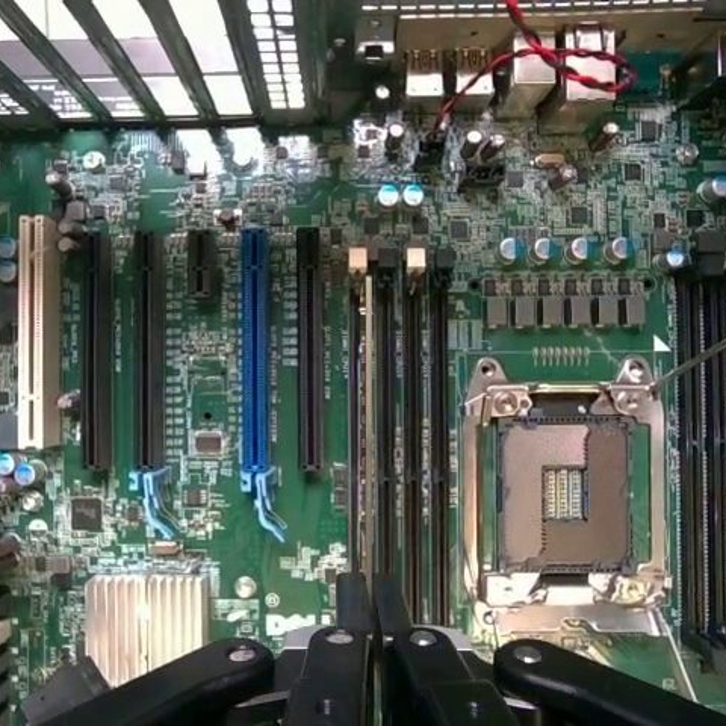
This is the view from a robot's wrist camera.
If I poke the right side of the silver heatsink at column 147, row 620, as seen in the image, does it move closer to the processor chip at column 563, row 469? no
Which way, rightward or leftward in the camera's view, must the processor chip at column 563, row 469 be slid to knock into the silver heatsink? leftward
